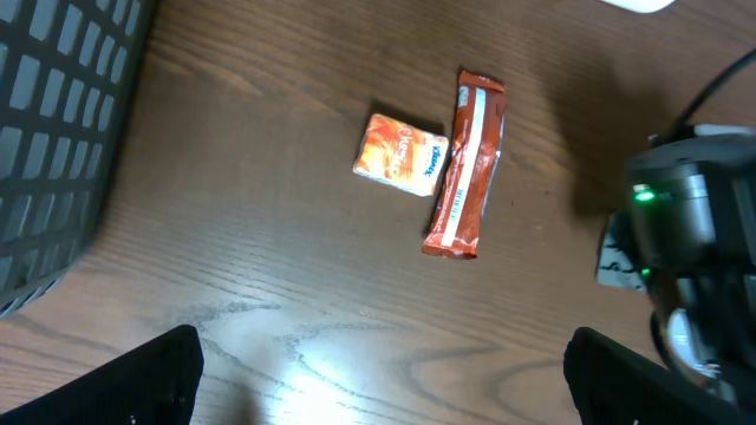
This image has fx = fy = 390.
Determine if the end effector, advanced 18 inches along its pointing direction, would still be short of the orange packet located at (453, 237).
No.
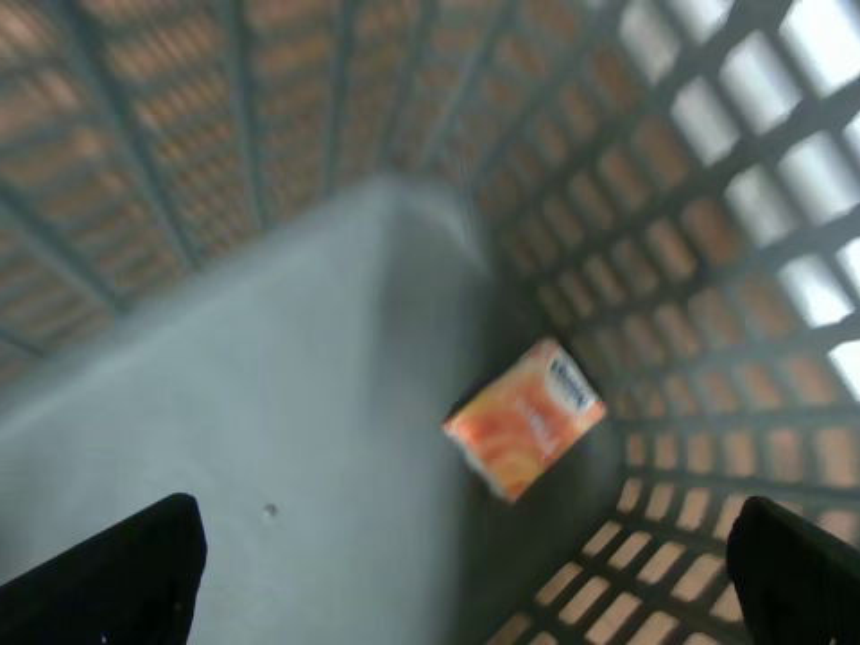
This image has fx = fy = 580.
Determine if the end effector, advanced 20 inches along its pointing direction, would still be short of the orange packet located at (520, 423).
No.
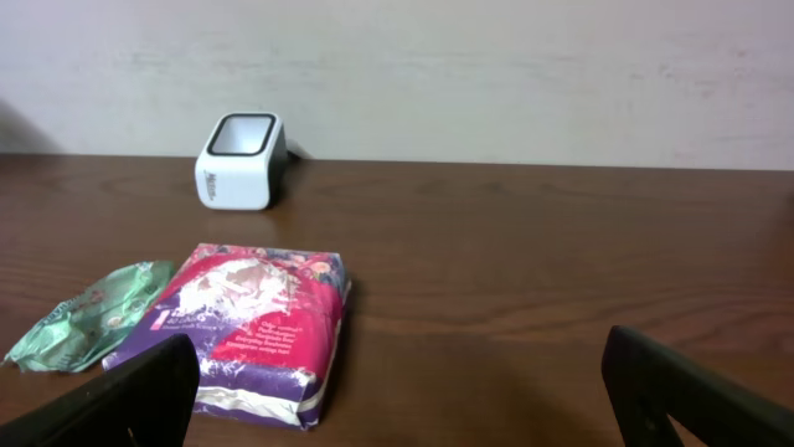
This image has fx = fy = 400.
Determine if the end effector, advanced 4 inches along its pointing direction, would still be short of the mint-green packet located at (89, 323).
Yes.
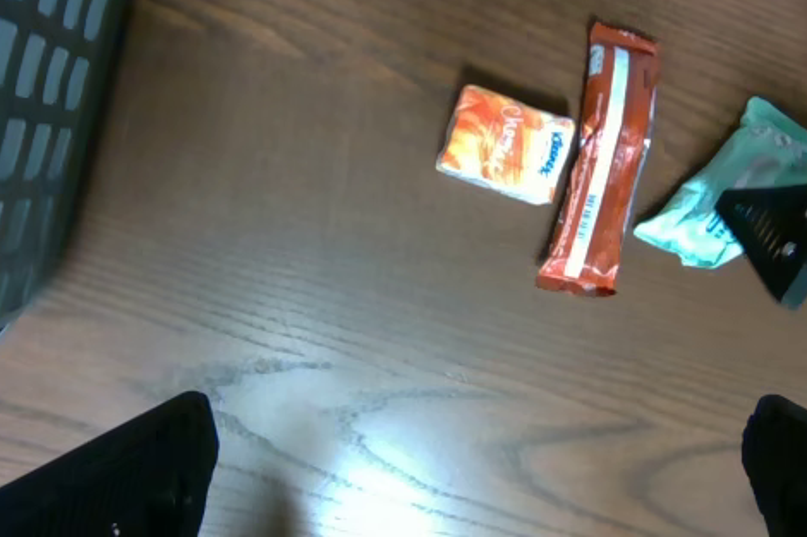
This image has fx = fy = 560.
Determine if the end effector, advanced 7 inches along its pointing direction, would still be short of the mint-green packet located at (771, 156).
Yes.
